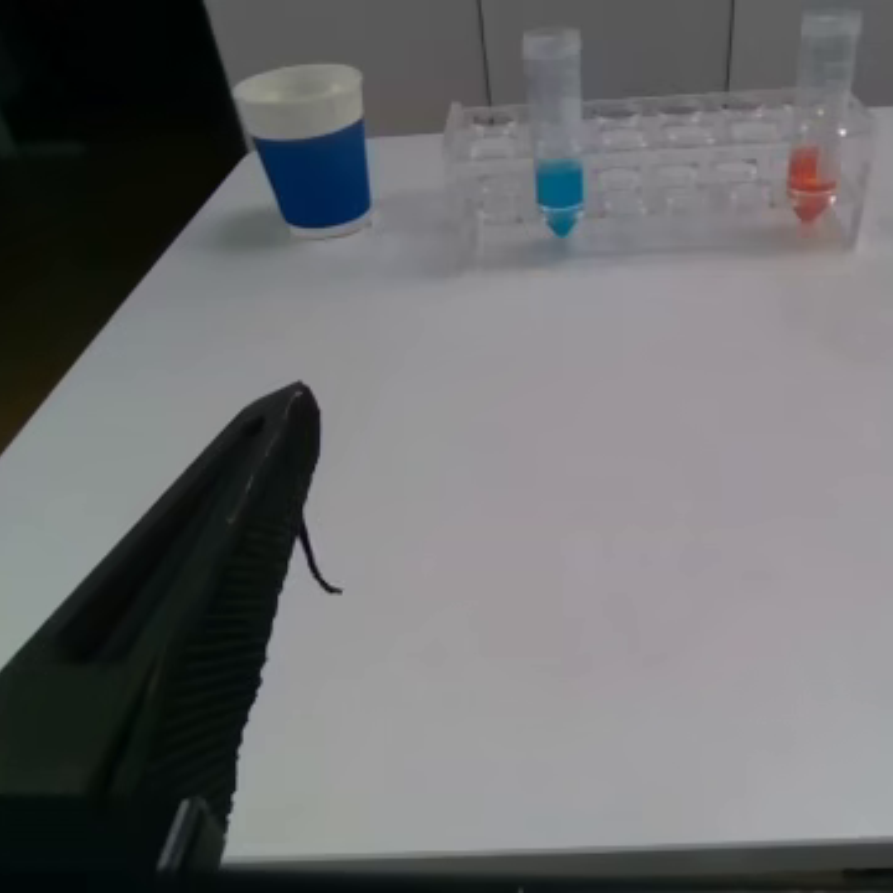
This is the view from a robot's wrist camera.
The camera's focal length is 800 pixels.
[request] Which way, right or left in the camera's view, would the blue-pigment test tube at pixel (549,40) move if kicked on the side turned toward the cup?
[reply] Right
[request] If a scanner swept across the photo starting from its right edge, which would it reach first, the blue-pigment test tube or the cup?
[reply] The blue-pigment test tube
